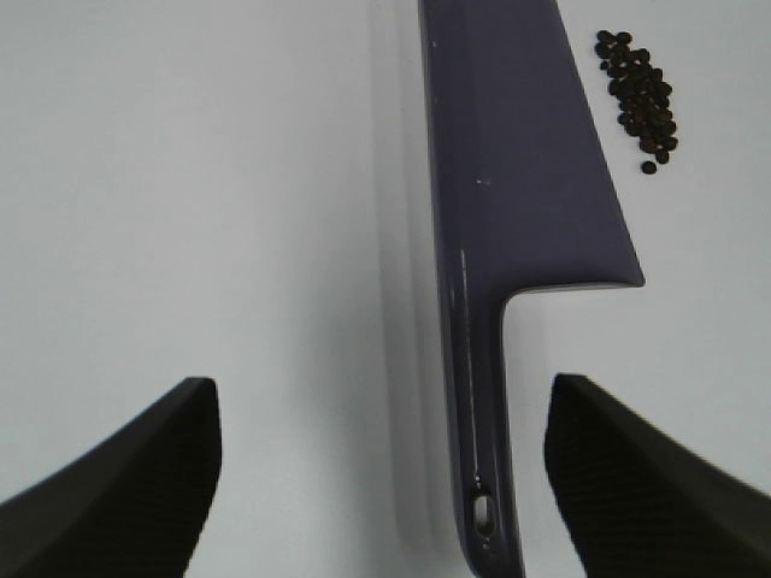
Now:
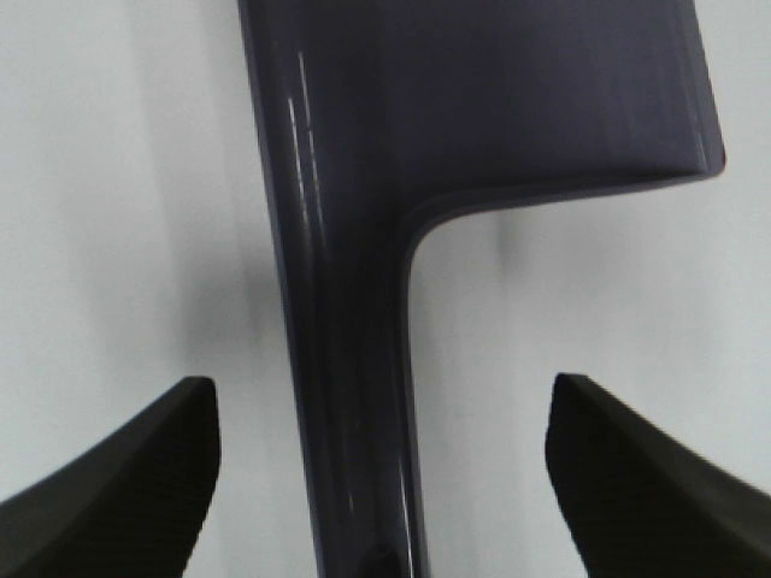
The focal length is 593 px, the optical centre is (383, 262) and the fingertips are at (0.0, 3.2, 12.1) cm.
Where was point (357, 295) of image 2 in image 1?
[476, 332]
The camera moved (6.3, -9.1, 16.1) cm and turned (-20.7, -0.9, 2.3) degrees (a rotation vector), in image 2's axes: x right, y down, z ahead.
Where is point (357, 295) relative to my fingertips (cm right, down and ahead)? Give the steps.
Same point in image 1: (476, 332)
Lens distortion: small
With the camera's turn undone = (476, 332) rotated by (20.7, 0.9, -2.3) degrees = (486, 110)
Disparity in y = 110 - 295 = -185 px
Pixels from centre = 110 - 262 = -152 px
Depth = (focal length · move down - pixels from centre · move ahead) / disparity = (593 · (-9.1) - (-152) · 16.1) / (-185) = (-5396.3 - (-2447.2)) / (-185) = -2949.1 / (-185) = 15.9 cm
Right of the camera = (x - centre x) · depth / focal length = (357 - 383) · 15.9 / 593 = -0.7 cm
Down from the camera = (y - centre y) · depth / focal length = (295 - 262) · 15.9 / 593 = 0.9 cm
From the fingertips = (right, down, depth) - fingertips = (-0.7, 0.9, 15.9) - (0.0, 3.2, 12.1) = (-0.7, -2.3, 3.8) cm
Between the fingers? no
